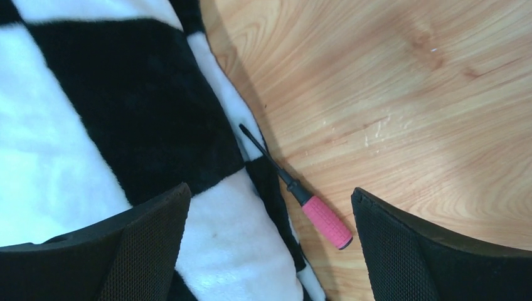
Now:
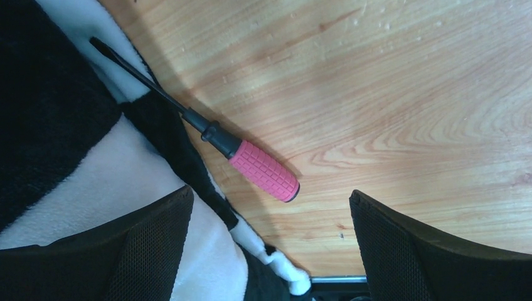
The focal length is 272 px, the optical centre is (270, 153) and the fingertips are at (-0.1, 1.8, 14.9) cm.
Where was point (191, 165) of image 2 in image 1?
[277, 209]
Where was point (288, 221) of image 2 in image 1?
[346, 277]
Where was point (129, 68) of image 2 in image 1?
[255, 141]
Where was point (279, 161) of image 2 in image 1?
[339, 216]
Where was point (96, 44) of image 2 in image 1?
[241, 127]
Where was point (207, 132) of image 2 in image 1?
[291, 185]
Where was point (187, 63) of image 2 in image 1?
[286, 141]
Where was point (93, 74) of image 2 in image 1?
[236, 143]
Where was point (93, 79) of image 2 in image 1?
[235, 145]
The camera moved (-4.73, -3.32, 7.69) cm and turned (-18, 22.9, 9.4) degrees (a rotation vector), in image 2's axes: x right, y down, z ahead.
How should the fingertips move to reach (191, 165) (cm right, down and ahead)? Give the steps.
Same point in image 1: (277, 209)
Lens distortion: small
Without the rotation = (277, 209) rotated by (18, -22.9, -9.4) degrees = (166, 130)
Shift in y = 130 − 165 = -35 px
Pixels from centre = 130 − 153 = -23 px
Depth = (focal length × move down − pixels from centre × move ahead) ÷ shift = (272 × (-3.32) − (-23) × 7.69) ÷ (-35) = (-903.04 − (-176.87)) ÷ (-35) = -726.17 ÷ (-35) = 20.7 cm
Right of the camera = (x − centre x) × depth ÷ focal length = (191 − 270) × 20.7 ÷ 272 = -6.0 cm
Down from the camera = (y − centre y) × depth ÷ focal length = (165 − 153) × 20.7 ÷ 272 = 0.9 cm
From the fingertips = (right, down, depth) − fingertips = (-6.0, 0.9, 20.7) − (-0.1, 1.8, 14.9) = (-5.9, -0.9, 5.8) cm
If I closed now, would that point be between the fingertips? no
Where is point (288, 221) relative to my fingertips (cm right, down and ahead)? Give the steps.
Same point in image 1: (346, 277)
Lens distortion: small
Without the rotation = (346, 277) rotated by (18, -22.9, -9.4) degrees = (244, 177)
Shift in x = 244 − 288 = -44 px
Pixels from centre = 244 − 270 = -26 px
Depth = (focal length × move right − pixels from centre × move ahead) ÷ shift = (272 × (-4.73) − (-26) × 7.69) ÷ (-44) = (-1286.56 − (-199.94)) ÷ (-44) = -1086.62 ÷ (-44) = 24.7 cm
Right of the camera = (x − centre x) × depth ÷ focal length = (288 − 270) × 24.7 ÷ 272 = 1.6 cm
Down from the camera = (y − centre y) × depth ÷ focal length = (221 − 153) × 24.7 ÷ 272 = 6.2 cm
From the fingertips = (right, down, depth) − fingertips = (1.6, 6.2, 24.7) − (-0.1, 1.8, 14.9) = (1.7, 4.4, 9.8) cm
If I closed now, would that point be between the fingertips? no
